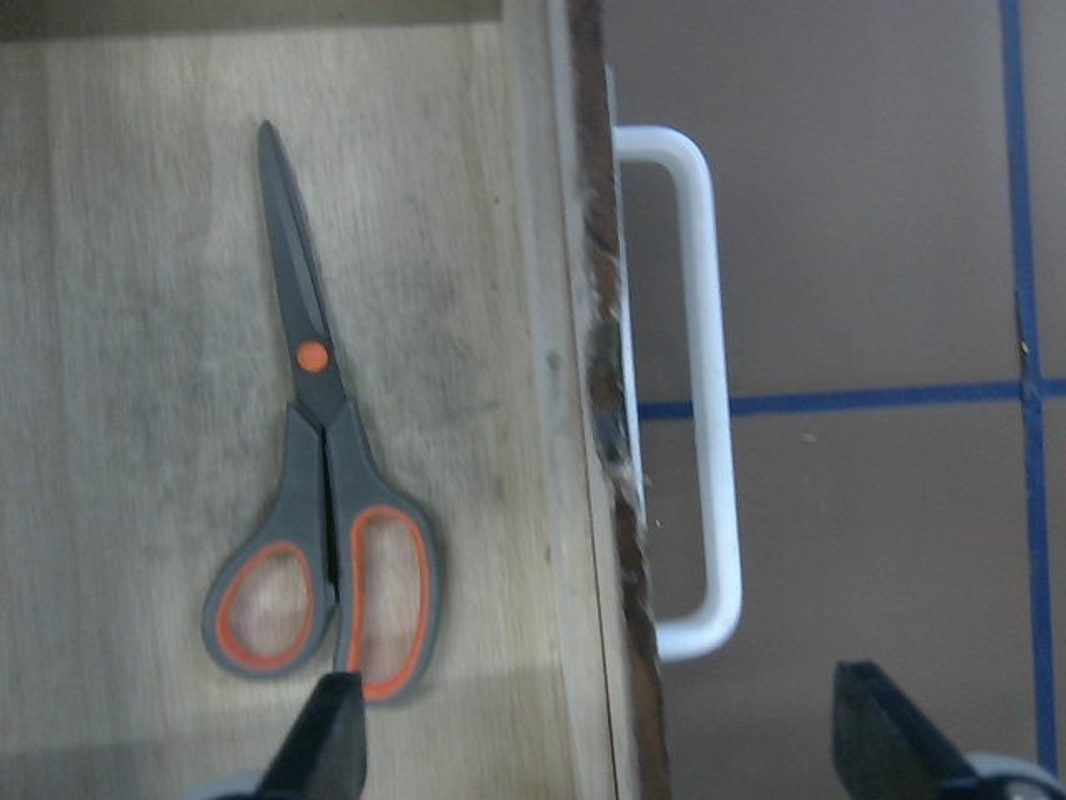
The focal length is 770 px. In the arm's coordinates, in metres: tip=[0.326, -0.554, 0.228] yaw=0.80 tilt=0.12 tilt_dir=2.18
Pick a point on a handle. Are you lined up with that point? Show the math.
Handle: at (250, 640)
Where the gripper would land: (572, 596)
Gap right in the picture: about -0.107 m
Gap up in the picture: about -0.019 m
Picture right, in the arm's axes = (cos(yaw), sin(yaw)) = (cos(0.80), sin(0.80)) = (0.697, 0.717)
Picture up, in the arm's axes = (-sin(yaw), cos(yaw)) = (-0.717, 0.697)
Move = gap right * picture right + gap up * picture up = -0.107 * (0.697, 0.717) + (-0.019) * (-0.717, 0.697) = (-0.061, -0.090) m
Goal = tip + move = (0.326, -0.554) + (-0.061, -0.090) = (0.265, -0.644) m
Length of the move = sqrt((-0.061)^2 + (-0.090)^2) = 0.109 m
Lined up (within 0.02 m)? 0.109 >= 0.02, so no
